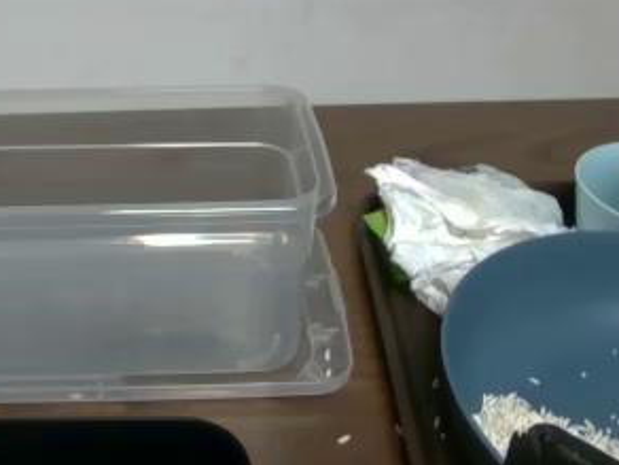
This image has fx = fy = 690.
What's the distance from my viewpoint to point [151, 35]? Tell me briefly.
Answer: That's 0.563 meters.
When you look at this picture and think about how far things are from the camera, which would you say is nearer, point [335, 349] or point [310, 198]? Tell me briefly.
Answer: Should be point [310, 198].
How far into the scene is point [128, 379], counting from the camera? Tell me briefly.
Answer: About 0.317 meters.
How far is point [259, 224] away from point [310, 198]? Tell me briefly.
Answer: Looks like 0.022 meters.
Estimate depth: point [352, 1]. Tell me briefly.
Answer: Roughly 0.574 meters.
What's the range from the camera to point [514, 196]? Tell me briefly.
Answer: Close to 0.421 meters.
How far is point [259, 224] from me, looking through this camera? Tell me briefly.
Answer: That's 0.272 meters.
need distance point [352, 1] to point [151, 35]
Tell me briefly.
Answer: Around 0.169 meters.
